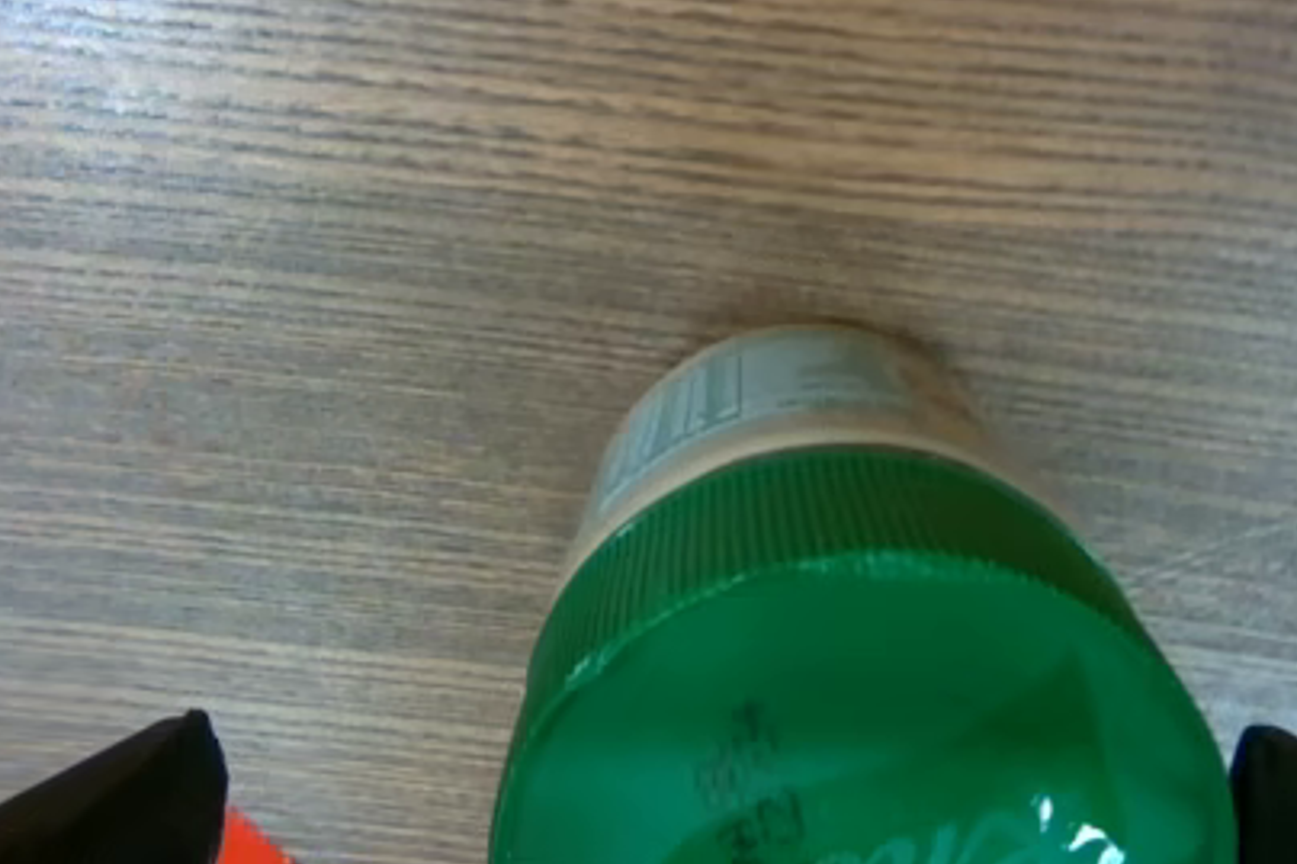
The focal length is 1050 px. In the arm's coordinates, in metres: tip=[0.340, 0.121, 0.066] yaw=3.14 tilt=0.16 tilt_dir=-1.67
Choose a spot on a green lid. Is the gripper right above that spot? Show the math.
Green lid: pixel (865, 769)
Spot straight below the gripper: (719, 775)
Error right in the image: about 0.011 m
Error up in the image: about 0.007 m
Image right, in the arm's axes = (cos(yaw), sin(yaw)) = (cos(3.14), sin(3.14)) = (-1.000, 0.002)
Image up, in the arm's axes = (-sin(yaw), cos(yaw)) = (-0.002, -1.000)
Move = error right * image right + error up * image up = 0.011 * (-1.000, 0.002) + 0.007 * (-0.002, -1.000) = (-0.011, -0.007) m
Target = tip + move = (0.340, 0.121) + (-0.011, -0.007) = (0.329, 0.114) m
Length of the move = sqrt((-0.011)^2 + (-0.007)^2) = 0.013 m
Lined up (within 0.02 m)? 0.013 < 0.02, so yes
